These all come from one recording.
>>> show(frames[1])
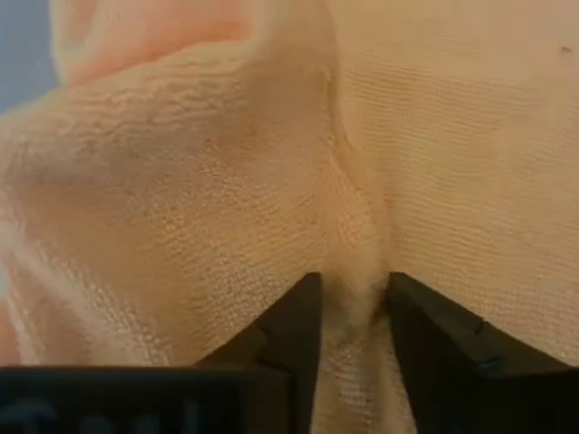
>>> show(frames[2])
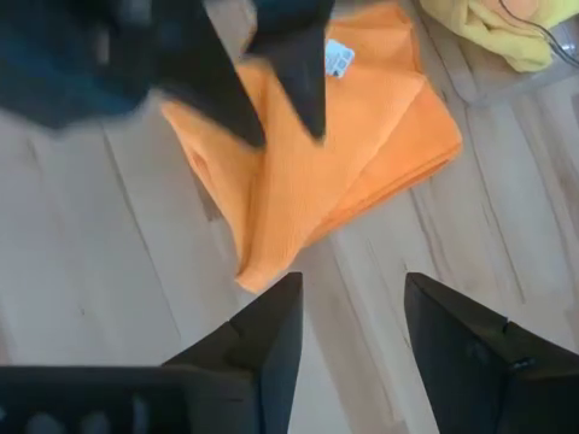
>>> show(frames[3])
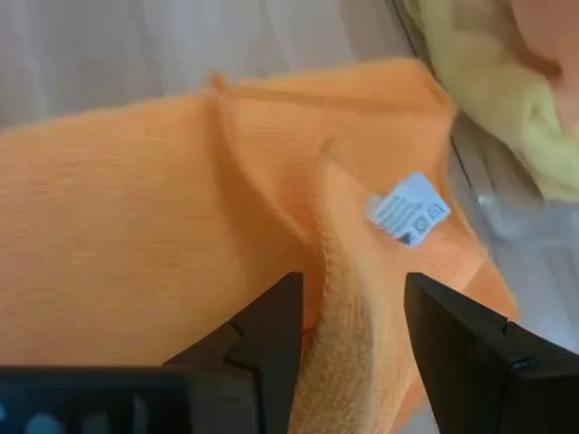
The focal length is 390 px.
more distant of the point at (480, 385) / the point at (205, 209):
point at (205, 209)
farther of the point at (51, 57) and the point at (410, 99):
point at (410, 99)
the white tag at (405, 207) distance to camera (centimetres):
12.6
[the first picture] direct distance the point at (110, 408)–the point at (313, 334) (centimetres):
4.8
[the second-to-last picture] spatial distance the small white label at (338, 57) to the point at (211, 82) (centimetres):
12.2
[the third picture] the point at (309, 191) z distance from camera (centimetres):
12.5
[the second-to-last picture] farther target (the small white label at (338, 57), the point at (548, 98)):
point at (548, 98)
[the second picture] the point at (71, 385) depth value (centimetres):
3.6
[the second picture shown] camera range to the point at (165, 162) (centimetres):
27.9
